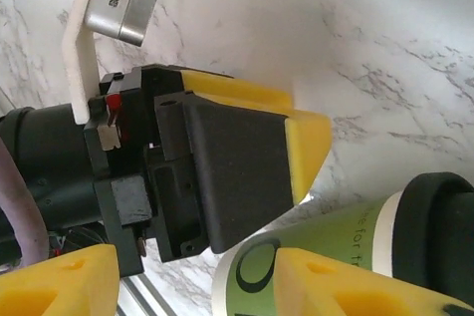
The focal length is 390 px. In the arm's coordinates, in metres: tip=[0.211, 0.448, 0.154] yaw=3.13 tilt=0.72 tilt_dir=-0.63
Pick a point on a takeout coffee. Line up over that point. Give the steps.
Takeout coffee: at (324, 230)
Going straight down, the gripper lands at: (301, 205)
Error right in the picture ≈ 0.004 m
Error up in the picture ≈ -0.013 m
Picture right, in the arm's axes = (cos(yaw), sin(yaw)) = (cos(3.13), sin(3.13)) = (-1.000, 0.012)
Picture up, in the arm's axes = (-sin(yaw), cos(yaw)) = (-0.012, -1.000)
Move = error right * picture right + error up * picture up = 0.004 * (-1.000, 0.012) + (-0.013) * (-0.012, -1.000) = (-0.004, 0.013) m
New position = tip + move = (0.211, 0.448) + (-0.004, 0.013) = (0.207, 0.461) m
Distance to move = sqrt((-0.004)^2 + 0.013^2) = 0.014 m
Lined up to begin with (within 0.02 m)? 0.014 < 0.02, so yes
